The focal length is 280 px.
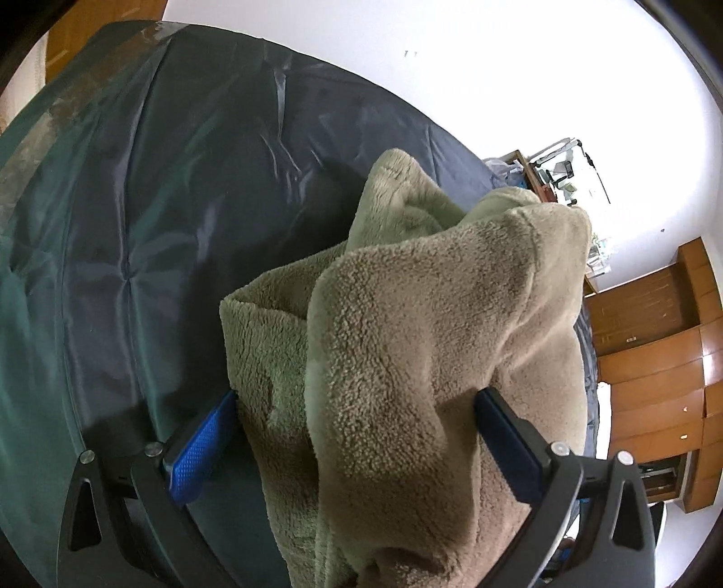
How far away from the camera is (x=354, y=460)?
0.228 feet

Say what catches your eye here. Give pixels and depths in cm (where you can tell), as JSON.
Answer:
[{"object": "dark bed cover", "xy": [158, 226], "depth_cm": 10.4}, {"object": "cluttered shelf", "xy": [556, 172], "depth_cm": 132.3}, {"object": "wooden cabinet", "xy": [655, 362]}]

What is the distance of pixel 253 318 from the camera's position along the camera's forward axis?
99mm

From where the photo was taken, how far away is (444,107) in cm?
112.7

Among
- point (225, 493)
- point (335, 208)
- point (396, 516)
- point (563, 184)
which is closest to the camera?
point (396, 516)

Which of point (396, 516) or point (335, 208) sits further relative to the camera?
point (335, 208)

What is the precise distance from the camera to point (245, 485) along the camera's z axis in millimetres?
91

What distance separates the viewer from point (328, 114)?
7.56 inches

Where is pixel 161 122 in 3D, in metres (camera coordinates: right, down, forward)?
(-0.124, -0.113, 0.110)

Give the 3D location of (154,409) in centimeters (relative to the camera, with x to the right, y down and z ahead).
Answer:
(-8.4, 4.4, 8.3)

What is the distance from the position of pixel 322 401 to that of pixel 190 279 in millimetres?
85

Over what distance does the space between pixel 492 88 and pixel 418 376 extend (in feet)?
5.082

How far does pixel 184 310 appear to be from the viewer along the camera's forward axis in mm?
105

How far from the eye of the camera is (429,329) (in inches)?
3.39

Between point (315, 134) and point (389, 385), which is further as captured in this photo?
point (315, 134)

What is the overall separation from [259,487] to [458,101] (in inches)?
62.64

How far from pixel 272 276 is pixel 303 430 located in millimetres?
64

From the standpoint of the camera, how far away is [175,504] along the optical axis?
0.042m
